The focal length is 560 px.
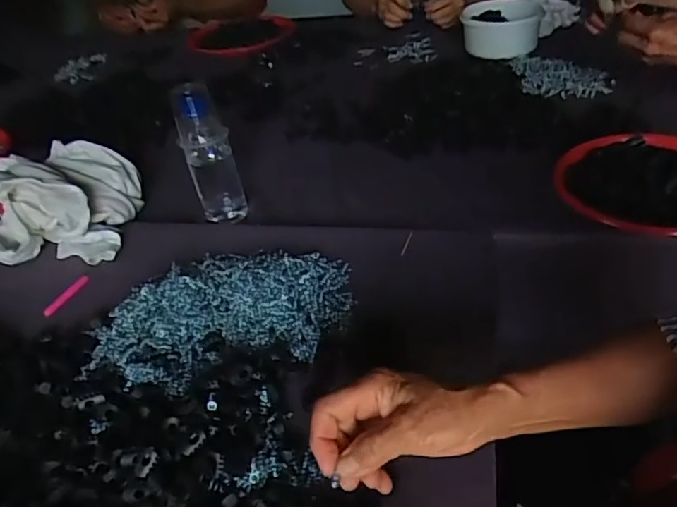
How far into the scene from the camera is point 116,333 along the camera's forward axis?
57.6 cm

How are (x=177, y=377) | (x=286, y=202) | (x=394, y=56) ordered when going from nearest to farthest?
(x=177, y=377), (x=286, y=202), (x=394, y=56)

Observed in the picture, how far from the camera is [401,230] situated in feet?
2.287

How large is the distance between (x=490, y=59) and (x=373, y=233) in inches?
23.61

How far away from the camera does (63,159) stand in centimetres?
79.8

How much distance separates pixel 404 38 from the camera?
1.262 metres

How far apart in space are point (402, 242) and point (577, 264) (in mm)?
214

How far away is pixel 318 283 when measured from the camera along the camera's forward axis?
61.7 centimetres

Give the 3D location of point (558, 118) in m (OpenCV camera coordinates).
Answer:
(0.353, -0.218, 0.880)

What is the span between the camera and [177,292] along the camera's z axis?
0.608 m

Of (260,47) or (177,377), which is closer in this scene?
(177,377)

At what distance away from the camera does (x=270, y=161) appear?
0.890m

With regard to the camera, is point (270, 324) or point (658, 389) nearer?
point (658, 389)

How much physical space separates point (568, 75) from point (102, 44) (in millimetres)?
1115

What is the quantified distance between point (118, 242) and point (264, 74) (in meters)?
0.660

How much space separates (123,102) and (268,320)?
749 millimetres

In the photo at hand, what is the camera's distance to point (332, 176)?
2.791ft

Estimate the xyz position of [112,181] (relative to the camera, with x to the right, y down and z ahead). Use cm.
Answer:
(-30.3, -9.7, 77.2)

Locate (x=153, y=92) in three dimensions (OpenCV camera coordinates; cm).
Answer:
(-36.0, -31.4, 111.7)

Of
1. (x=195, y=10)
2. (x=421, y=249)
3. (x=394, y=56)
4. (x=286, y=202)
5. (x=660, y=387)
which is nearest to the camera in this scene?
(x=660, y=387)

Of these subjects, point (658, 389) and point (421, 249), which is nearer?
point (658, 389)

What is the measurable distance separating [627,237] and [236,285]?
1.490ft

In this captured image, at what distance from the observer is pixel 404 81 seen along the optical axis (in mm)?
1033
